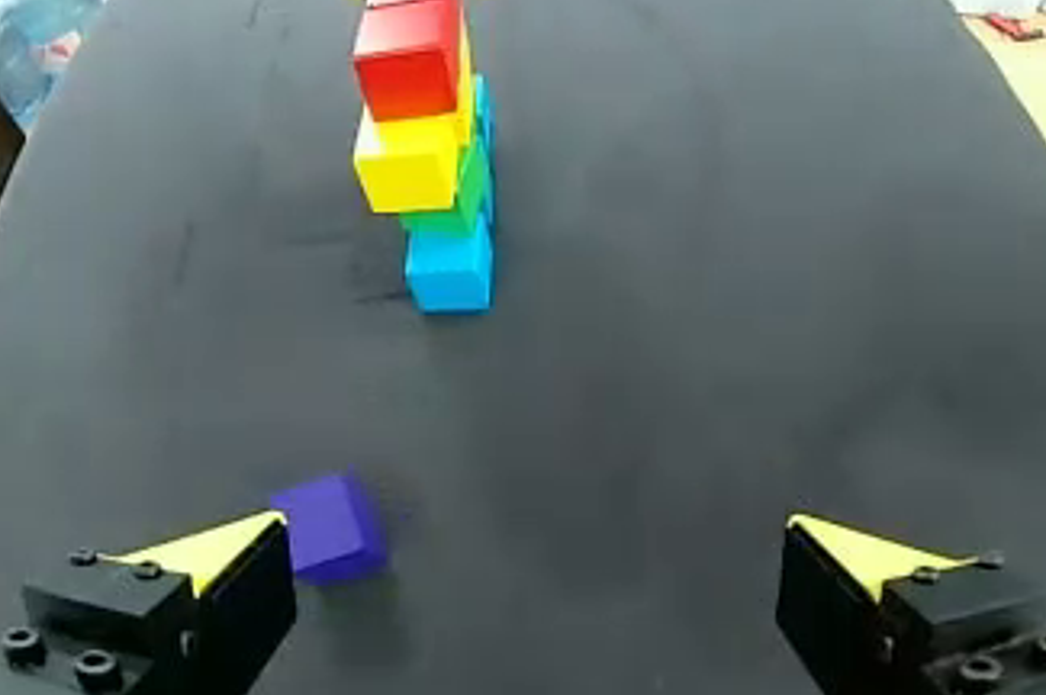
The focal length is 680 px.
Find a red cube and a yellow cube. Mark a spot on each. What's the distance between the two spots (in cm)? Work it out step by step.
Red cube: at (407, 56), depth ≈ 20.7 cm
Yellow cube: at (407, 159), depth ≈ 22.4 cm
Gap across the image ≈ 3.1 cm
Depth gap = 22.4 − 20.7 = 1.7 cm
Total distance = √(gap across the image² + depth gap²) = √(3.1² + 1.7²) = 3.5 cm
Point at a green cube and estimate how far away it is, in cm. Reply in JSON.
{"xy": [426, 223], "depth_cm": 26.6}
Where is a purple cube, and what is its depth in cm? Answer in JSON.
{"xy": [333, 529], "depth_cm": 21.3}
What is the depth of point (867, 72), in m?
0.36
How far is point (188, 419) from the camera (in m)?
0.27
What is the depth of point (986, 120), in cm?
33.0
